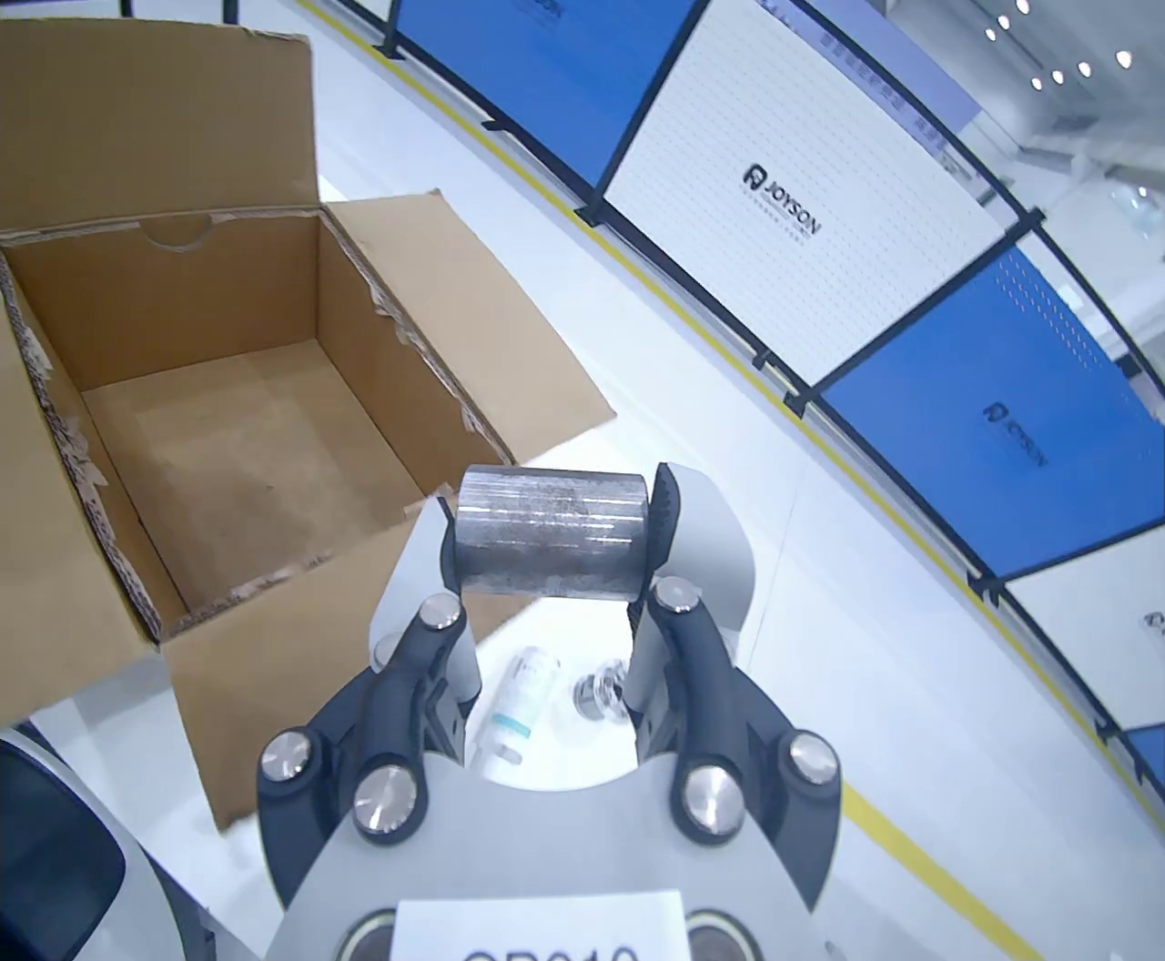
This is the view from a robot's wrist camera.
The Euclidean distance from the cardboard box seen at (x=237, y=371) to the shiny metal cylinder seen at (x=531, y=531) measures 46.3 cm.
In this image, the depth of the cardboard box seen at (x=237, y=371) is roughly 42.4 cm.
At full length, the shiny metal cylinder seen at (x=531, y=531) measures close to 4.7 cm.
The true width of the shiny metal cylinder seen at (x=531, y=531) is 3.3 cm.
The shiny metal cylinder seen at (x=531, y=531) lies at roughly 11.1 cm from the camera.
